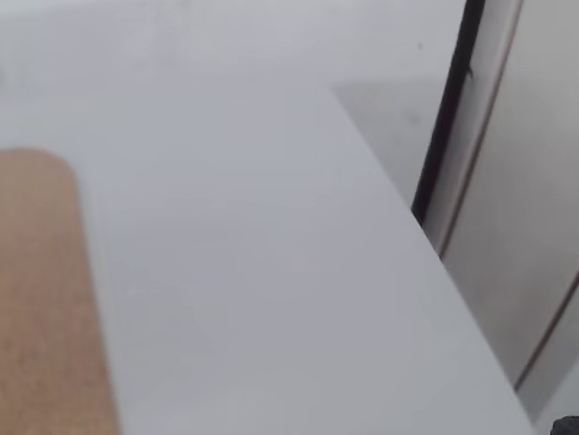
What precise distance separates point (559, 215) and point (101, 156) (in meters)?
0.553

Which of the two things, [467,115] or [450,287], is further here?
[467,115]

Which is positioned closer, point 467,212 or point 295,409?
point 295,409

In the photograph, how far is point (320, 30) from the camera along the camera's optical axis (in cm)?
78.1

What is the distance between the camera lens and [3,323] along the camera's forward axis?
35.8 centimetres

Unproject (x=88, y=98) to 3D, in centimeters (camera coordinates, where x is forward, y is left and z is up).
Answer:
(50.0, 13.0, 7.9)

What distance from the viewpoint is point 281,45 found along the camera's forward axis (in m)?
0.774

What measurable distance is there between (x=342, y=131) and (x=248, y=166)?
2.77 inches

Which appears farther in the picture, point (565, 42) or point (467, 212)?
point (467, 212)

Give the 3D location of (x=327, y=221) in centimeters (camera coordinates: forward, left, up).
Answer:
(43.2, -2.1, -0.2)

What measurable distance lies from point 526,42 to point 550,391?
40.5 cm

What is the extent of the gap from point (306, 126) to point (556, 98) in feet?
1.378

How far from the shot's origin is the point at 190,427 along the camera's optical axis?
0.329m

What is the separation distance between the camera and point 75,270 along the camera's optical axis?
38.8 cm

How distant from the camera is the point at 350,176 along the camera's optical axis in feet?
1.519

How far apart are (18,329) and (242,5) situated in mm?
454

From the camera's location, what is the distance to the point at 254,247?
412mm

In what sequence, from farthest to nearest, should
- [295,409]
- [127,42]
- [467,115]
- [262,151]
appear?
[467,115]
[127,42]
[262,151]
[295,409]

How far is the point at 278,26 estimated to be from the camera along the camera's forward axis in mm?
757

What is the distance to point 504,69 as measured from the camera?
2.911 feet

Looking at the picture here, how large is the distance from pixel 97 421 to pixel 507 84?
2.305 ft

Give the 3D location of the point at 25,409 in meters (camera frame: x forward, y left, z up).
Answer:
(0.324, 0.115, -0.084)

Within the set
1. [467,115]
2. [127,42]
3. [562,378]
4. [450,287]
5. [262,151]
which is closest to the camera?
[450,287]
